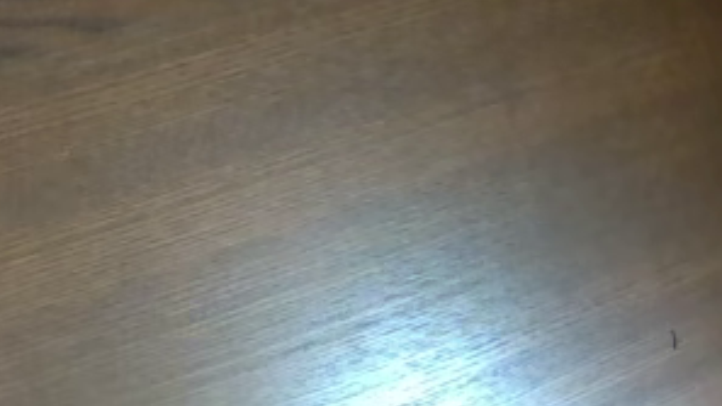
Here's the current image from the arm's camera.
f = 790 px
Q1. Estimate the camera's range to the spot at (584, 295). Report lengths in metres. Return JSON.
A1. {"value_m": 0.396}

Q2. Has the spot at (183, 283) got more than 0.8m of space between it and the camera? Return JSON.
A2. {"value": false}

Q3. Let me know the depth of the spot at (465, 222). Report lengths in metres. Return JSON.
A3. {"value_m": 0.367}

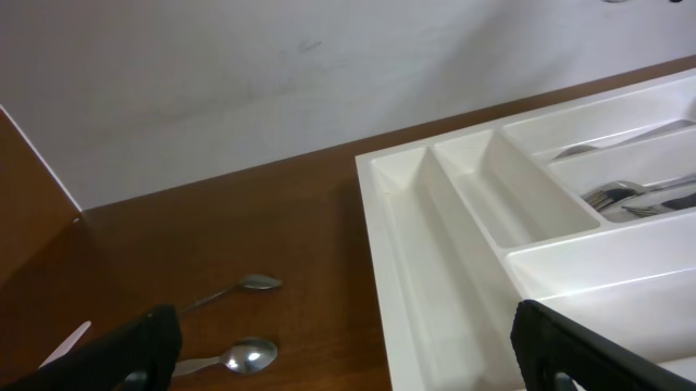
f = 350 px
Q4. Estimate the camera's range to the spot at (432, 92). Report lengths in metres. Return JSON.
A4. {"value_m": 0.576}

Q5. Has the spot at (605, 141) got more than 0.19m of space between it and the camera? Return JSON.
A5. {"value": true}

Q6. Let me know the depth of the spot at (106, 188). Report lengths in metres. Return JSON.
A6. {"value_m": 0.643}

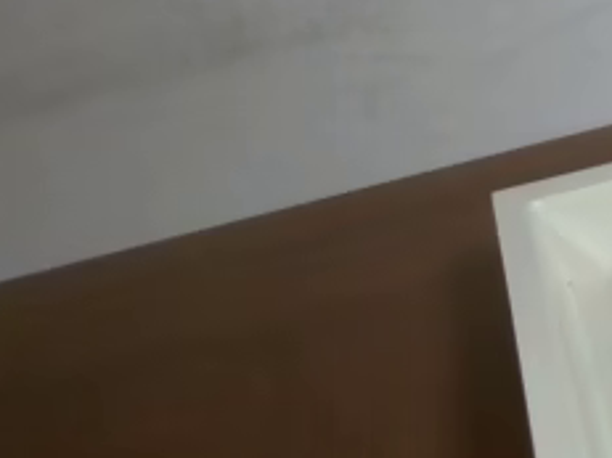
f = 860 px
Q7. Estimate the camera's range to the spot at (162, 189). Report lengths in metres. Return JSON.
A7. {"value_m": 0.651}

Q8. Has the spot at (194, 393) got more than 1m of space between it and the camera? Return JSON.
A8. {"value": false}

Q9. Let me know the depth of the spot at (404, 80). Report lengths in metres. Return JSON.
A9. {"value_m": 0.590}

